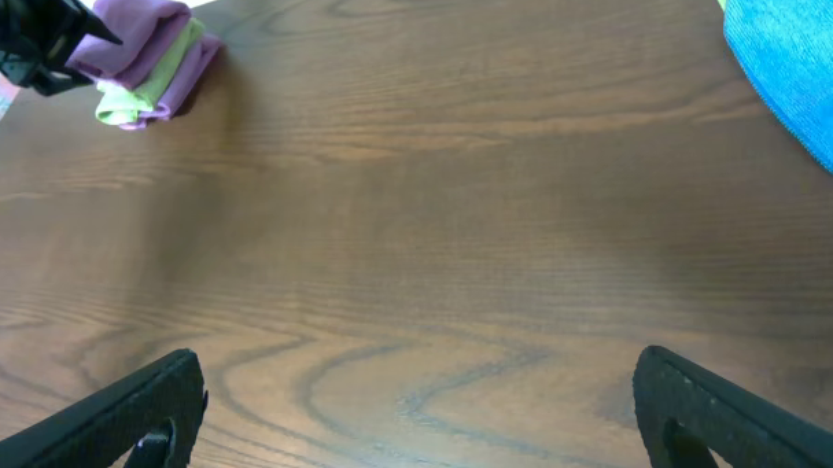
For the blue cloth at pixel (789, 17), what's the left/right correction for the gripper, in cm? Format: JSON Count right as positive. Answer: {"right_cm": 28.2}
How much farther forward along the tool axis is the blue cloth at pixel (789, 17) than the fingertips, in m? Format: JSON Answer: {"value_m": 0.295}
